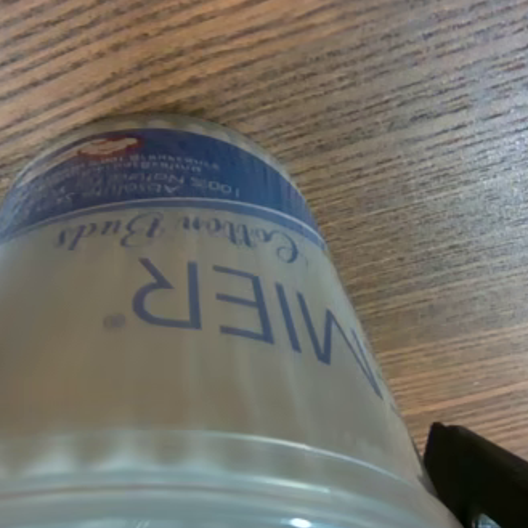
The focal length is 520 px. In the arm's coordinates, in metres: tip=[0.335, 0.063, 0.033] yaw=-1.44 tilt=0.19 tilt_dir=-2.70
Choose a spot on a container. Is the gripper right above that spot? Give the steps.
Container: at (143, 402)
Spot straight below the gripper: (187, 289)
Error right in the image: about -0.006 m
Error up in the image: about 0.039 m (measured parallel to the ground, though from here the point appears below the landing spot)
Image right, in the arm's axes = (cos(yaw), sin(yaw)) = (cos(-1.44), sin(-1.44)) = (0.130, -0.991)
Image up, in the arm's axes = (-sin(yaw), cos(yaw)) = (0.991, 0.130)
Move = error right * image right + error up * image up = -0.006 * (0.130, -0.991) + 0.039 * (0.991, 0.130) = (0.038, 0.011) m
New position = tip + move = (0.335, 0.063) + (0.038, 0.011) = (0.373, 0.074) m
Distance to move = sqrt(0.038^2 + 0.011^2) = 0.040 m
Lined up (within 0.02 m)? 0.040 >= 0.02, so no
